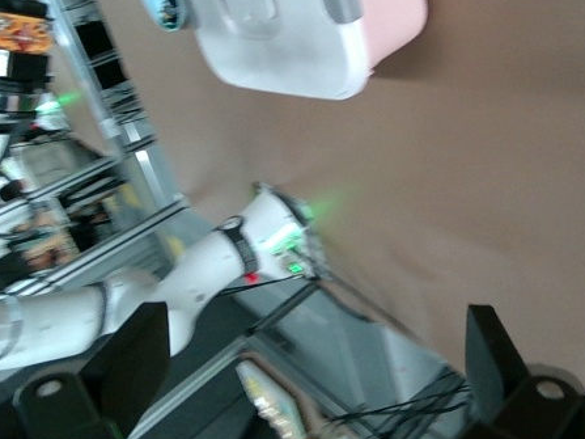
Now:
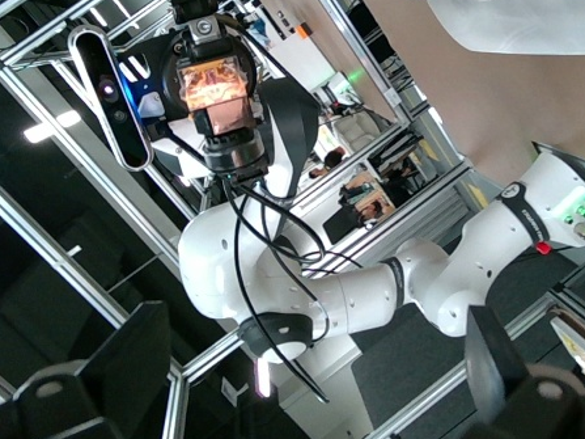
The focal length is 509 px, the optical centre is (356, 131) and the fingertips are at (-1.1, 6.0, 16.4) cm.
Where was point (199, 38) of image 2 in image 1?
out of view
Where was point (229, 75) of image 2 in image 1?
[40, 34]
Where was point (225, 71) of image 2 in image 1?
[38, 29]
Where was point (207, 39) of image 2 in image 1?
out of view
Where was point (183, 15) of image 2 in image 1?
out of view
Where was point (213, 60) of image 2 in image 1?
[31, 17]
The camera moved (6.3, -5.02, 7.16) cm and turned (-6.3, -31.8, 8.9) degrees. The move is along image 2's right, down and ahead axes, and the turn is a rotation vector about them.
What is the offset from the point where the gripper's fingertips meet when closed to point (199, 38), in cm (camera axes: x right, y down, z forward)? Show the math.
Same point in image 1: out of view, so can't triangulate
Estimated depth ≈ 30.9 cm
Right of the camera = (x − centre x) × depth / focal length = (199 − 356) × 30.9 / 509 = -9.5 cm
Down from the camera = (y − centre y) × depth / focal length = (38 − 131) × 30.9 / 509 = -5.6 cm
From the fingertips = (right, down, depth) − fingertips = (-9.5, -5.6, 30.9) − (-1.1, 6.0, 16.4) = (-8.4, -11.6, 14.5) cm
Between the fingers? no
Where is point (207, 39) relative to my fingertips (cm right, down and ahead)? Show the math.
Same point in image 1: out of view, so can't triangulate
Estimated depth ≈ 31.0 cm
Right of the camera = (x − centre x) × depth / focal length = (207 − 356) × 31.0 / 509 = -9.1 cm
Down from the camera = (y − centre y) × depth / focal length = (39 − 131) × 31.0 / 509 = -5.6 cm
From the fingertips = (right, down, depth) − fingertips = (-9.1, -5.6, 31.0) − (-1.1, 6.0, 16.4) = (-8.0, -11.6, 14.6) cm
Between the fingers? no
